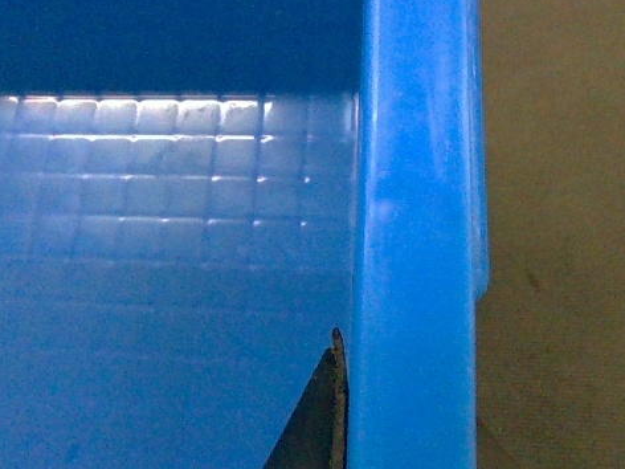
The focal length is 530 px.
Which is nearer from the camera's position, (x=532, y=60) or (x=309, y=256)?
(x=309, y=256)

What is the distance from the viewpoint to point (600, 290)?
0.308 metres

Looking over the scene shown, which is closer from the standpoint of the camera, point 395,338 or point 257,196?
point 395,338

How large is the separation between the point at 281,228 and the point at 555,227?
189mm

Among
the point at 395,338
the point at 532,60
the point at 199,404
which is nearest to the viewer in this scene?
the point at 395,338

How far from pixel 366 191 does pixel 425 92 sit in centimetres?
1.6

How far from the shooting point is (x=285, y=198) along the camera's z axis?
24.3 centimetres

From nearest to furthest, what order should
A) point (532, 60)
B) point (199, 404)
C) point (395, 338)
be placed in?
point (395, 338), point (199, 404), point (532, 60)

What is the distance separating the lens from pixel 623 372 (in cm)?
28.6

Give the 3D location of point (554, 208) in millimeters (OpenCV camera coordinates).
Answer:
(154, -17, 337)

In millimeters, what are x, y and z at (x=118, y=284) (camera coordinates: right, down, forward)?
(-86, 22, 236)

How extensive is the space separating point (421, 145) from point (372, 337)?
26 millimetres

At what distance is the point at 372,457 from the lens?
0.217ft

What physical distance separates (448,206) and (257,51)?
214 mm

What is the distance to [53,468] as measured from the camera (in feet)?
0.722

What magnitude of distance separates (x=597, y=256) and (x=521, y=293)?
5.4 cm

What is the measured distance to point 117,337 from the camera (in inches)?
9.05

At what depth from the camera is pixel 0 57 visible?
0.271m

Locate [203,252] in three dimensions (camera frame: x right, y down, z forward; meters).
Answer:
(-0.049, 0.008, 0.238)

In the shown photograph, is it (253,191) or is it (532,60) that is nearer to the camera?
(253,191)

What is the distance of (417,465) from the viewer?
2.53 inches

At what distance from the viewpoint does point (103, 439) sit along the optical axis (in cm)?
22.2

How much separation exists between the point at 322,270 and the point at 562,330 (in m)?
0.155
